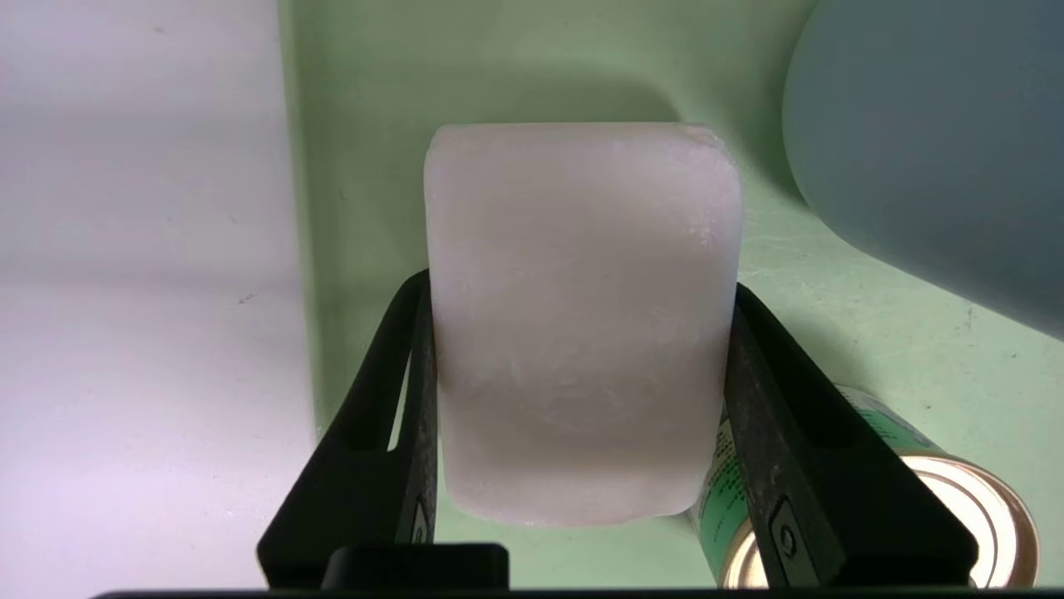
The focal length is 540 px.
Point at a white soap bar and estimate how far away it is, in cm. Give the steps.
Position in the image: (582, 324)
Opposite edges: (582, 123), (587, 525)
Apparent size = sqrt((587 - 582)^2 + (525 - 123)^2) = 402 px
Physical size ≈ 8.6 cm
Depth = focal length * physical size / apparent size = 540 * 8.6 / 402 = 11.6 cm
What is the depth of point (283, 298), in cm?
13.2
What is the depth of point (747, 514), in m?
0.11
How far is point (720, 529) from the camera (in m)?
0.12
